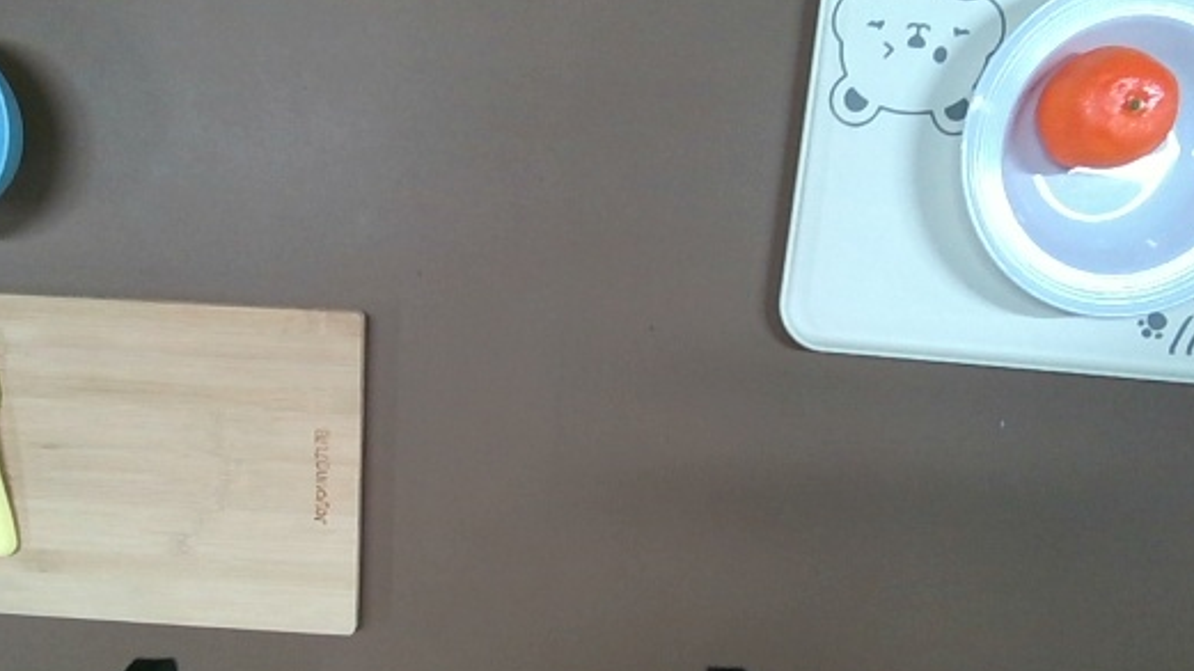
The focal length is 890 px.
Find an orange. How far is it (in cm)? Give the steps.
Location: (1108, 106)
Endpoints: (1105, 46), (1105, 168)
Apparent span = 168 - 46 = 122 px
Physical span ≈ 7.5 cm
Distance = focal length * physical span / apparent span = 890 * 7.5 / 122 = 54.7 cm
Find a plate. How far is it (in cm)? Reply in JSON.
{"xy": [1075, 259], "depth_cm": 61.0}
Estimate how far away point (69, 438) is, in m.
0.631
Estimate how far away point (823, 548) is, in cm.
65.1
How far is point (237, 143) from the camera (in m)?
0.607
